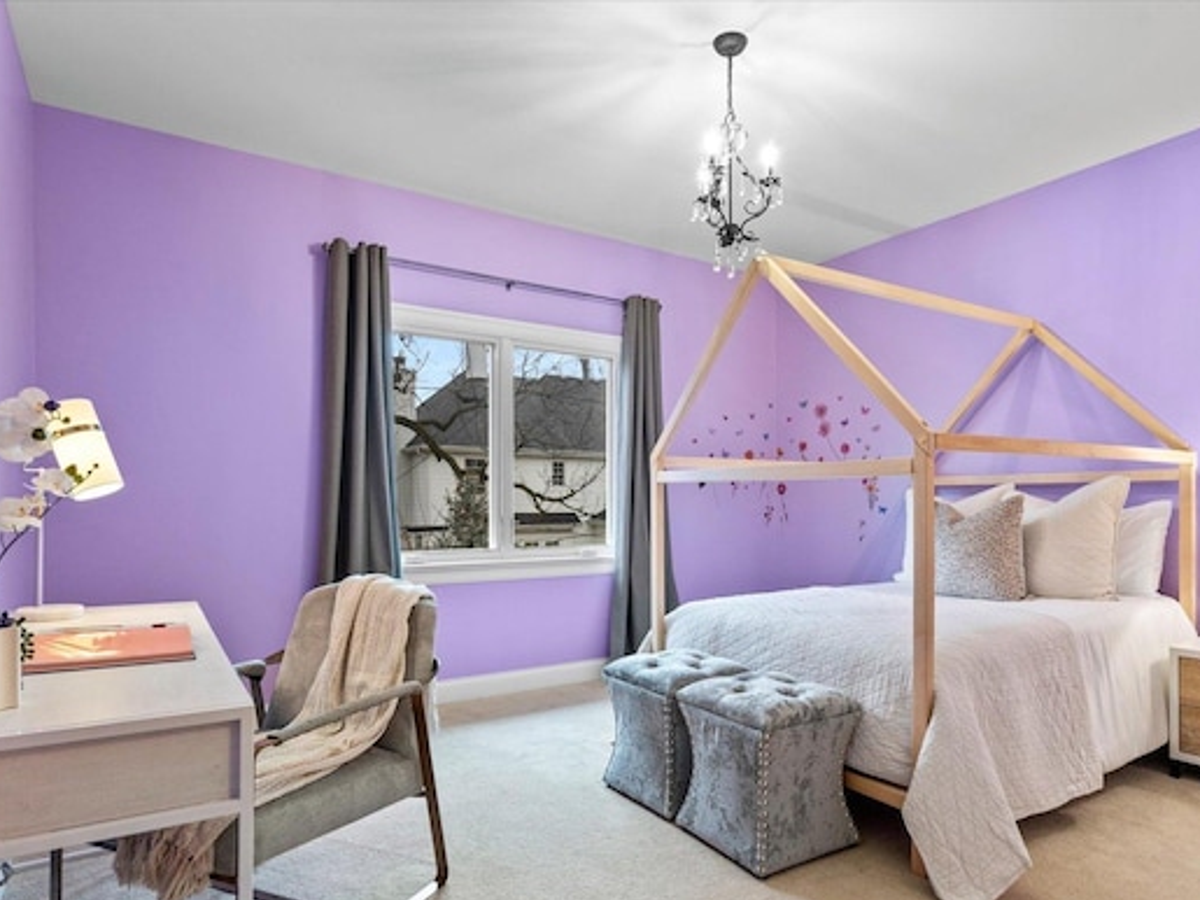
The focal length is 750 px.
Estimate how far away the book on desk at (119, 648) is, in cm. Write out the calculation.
Endpoints: (28, 653), (193, 639)
Real span ≈ 37.3 cm
Apparent span = √((193 − 28)² + (653 − 639)²) = 166 px
Distance = focal length × real span / apparent span = 750 × 37.3 / 166 = 168.5 cm
